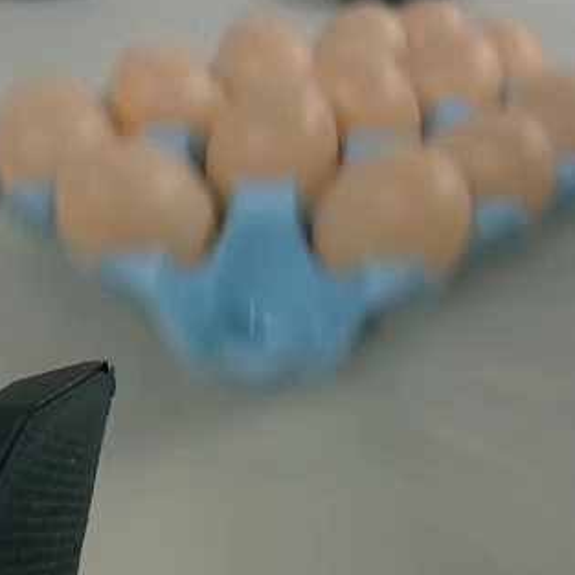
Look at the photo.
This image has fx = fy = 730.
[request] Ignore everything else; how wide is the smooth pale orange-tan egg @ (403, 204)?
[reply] About 43 mm.
